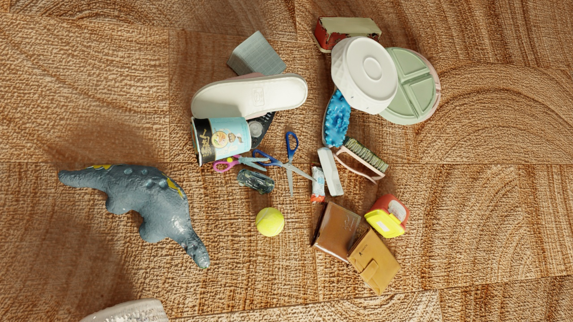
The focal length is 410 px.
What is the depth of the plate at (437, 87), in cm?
116.8
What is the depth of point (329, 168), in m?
1.007
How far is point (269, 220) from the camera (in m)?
0.898
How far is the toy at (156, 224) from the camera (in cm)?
84.9
